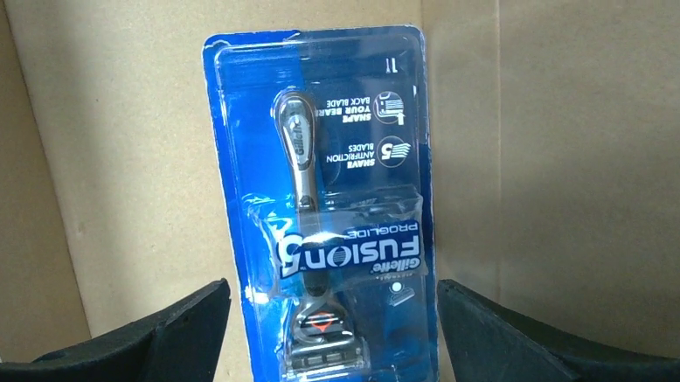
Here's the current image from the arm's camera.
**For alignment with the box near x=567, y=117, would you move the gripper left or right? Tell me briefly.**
My answer: right.

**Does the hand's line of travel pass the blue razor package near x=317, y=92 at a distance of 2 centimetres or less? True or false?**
false

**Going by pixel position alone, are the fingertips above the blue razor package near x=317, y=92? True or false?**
False.

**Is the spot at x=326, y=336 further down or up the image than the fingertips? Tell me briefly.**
The spot at x=326, y=336 is further down in the image.

